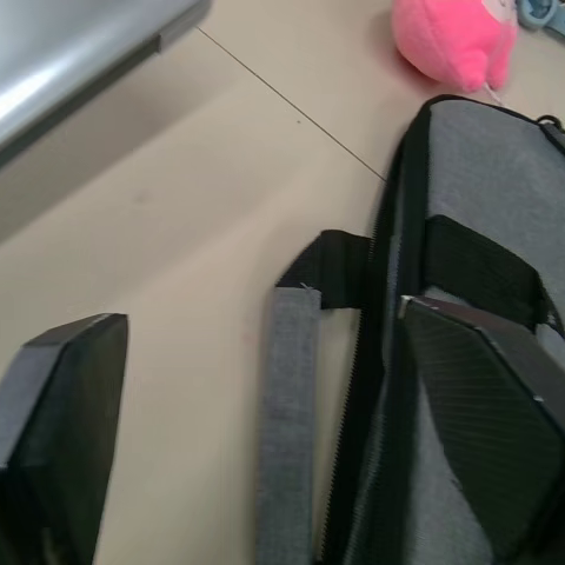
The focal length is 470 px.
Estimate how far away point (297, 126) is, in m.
0.249
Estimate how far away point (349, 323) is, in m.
0.190
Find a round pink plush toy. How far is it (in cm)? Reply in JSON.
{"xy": [459, 41], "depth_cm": 26.1}
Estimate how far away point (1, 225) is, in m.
0.176
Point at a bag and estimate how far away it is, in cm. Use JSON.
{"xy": [467, 432], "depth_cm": 7.8}
